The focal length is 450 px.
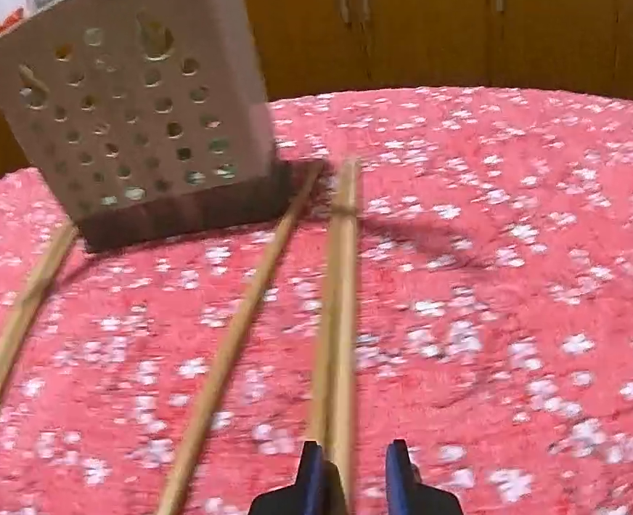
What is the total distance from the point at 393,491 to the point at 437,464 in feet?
0.119

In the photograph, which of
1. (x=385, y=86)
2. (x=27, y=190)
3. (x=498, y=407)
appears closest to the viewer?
(x=498, y=407)

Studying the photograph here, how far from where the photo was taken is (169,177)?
0.709 ft

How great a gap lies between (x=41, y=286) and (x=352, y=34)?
1.195 meters

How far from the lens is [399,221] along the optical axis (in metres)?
0.209

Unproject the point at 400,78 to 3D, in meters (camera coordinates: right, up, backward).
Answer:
(0.239, 0.555, -1.275)

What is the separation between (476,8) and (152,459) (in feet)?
4.397

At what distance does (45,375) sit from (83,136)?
0.383 ft

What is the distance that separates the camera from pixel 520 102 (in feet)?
0.966

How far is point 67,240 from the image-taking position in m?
0.269

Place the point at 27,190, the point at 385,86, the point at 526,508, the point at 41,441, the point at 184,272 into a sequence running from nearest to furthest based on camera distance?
1. the point at 526,508
2. the point at 41,441
3. the point at 184,272
4. the point at 27,190
5. the point at 385,86

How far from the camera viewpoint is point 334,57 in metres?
1.245

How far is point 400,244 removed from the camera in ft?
0.646

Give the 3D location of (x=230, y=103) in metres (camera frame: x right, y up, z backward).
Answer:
(-0.038, 0.069, -0.189)

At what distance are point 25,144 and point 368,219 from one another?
187mm

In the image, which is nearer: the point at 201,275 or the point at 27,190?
the point at 201,275

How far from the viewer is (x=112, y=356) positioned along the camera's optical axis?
0.594 feet

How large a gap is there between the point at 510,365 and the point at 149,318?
15.3 cm

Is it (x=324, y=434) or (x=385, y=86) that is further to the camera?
(x=385, y=86)

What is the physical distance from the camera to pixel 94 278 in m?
0.228

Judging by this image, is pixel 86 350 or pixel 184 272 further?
pixel 184 272

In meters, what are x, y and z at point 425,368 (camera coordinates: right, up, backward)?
(0.037, -0.037, -0.146)

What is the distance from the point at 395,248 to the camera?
19.5 centimetres
